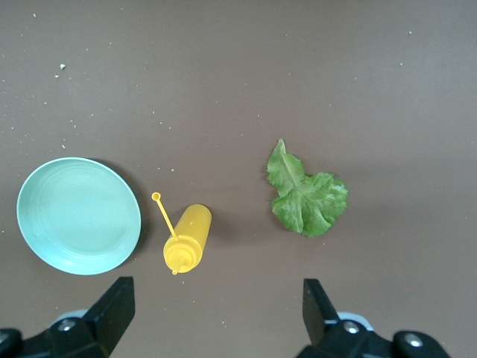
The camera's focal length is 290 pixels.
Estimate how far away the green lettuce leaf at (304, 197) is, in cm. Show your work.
Physical size ≈ 14.1 cm
Edges: (268, 172), (335, 219)
Size in pixels = √((335 - 268)² + (219 - 172)²) = 82 px
Depth = focal length × physical size / size in pixels = 290 × 14.1 / 82 = 49.9 cm
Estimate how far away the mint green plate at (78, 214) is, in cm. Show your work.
Physical size ≈ 19.7 cm
Edges: (33, 171), (123, 260)
Size in pixels = √((123 - 33)² + (260 - 171)²) = 127 px
Depth = focal length × physical size / size in pixels = 290 × 19.7 / 127 = 45.0 cm
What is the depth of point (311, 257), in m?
0.506
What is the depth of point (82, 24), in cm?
42.6
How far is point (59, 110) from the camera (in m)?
0.450
